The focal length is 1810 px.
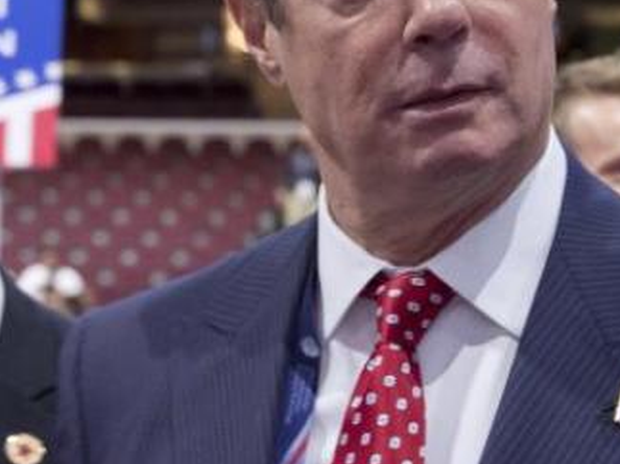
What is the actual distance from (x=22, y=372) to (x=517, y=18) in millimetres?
869

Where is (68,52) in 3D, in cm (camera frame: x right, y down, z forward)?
(-263, -195, 1963)

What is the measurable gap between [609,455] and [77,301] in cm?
955

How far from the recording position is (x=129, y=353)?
1676 millimetres

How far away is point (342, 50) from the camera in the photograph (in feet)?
4.99

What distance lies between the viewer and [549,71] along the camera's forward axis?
61.2 inches

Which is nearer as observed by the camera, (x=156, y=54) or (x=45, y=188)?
(x=45, y=188)

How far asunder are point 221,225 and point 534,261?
1463cm

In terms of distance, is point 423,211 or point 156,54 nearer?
point 423,211

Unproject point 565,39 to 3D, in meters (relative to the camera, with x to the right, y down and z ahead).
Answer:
(2.29, -1.73, 16.35)

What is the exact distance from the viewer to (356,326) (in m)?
1.57

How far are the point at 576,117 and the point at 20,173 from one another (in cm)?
1374

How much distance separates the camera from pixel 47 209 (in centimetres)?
1647

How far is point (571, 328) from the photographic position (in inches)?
57.5

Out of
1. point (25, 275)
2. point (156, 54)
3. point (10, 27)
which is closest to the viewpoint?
point (10, 27)

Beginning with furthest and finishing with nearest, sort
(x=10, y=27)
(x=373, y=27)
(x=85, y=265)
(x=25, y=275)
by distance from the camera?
(x=85, y=265)
(x=25, y=275)
(x=10, y=27)
(x=373, y=27)

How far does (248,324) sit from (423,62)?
0.97ft

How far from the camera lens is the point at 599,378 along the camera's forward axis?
1.43m

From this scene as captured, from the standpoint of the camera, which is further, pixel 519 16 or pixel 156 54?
pixel 156 54

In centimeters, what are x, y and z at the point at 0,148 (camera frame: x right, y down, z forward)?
(-69, -19, 406)

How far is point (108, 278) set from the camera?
15.8 meters

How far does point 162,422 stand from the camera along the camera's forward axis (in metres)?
1.60

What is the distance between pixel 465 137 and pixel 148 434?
39cm
